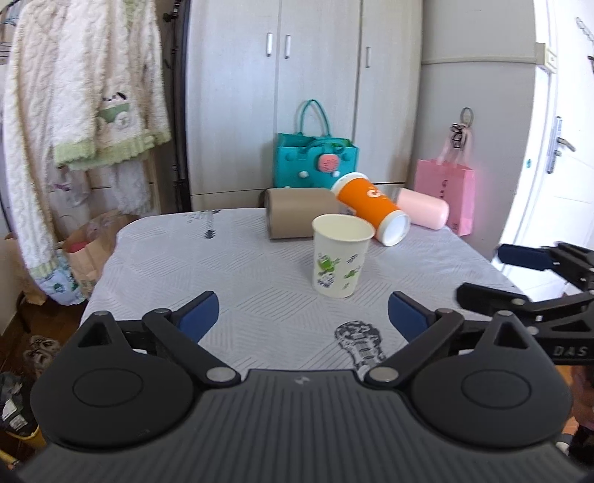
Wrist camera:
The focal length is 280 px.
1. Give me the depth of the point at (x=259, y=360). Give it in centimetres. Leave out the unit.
22.9
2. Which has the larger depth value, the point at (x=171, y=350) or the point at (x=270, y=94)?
point at (x=270, y=94)
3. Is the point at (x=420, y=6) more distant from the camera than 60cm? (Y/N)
Y.
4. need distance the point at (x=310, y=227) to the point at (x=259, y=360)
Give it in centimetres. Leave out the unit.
22.4
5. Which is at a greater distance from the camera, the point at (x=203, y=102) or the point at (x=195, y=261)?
point at (x=203, y=102)
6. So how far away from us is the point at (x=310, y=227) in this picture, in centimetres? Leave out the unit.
41.1
